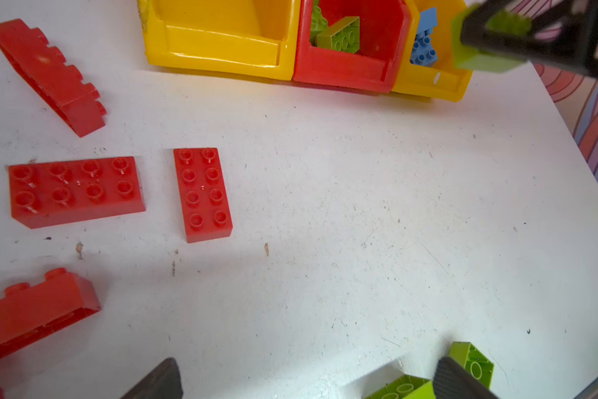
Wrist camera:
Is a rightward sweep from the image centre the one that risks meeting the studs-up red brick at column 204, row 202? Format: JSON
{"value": "no"}
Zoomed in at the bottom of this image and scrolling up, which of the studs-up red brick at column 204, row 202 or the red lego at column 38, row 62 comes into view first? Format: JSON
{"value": "the studs-up red brick"}
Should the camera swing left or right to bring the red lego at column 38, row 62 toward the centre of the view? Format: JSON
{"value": "left"}
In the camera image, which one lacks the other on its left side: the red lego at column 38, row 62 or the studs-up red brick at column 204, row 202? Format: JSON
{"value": "the red lego"}
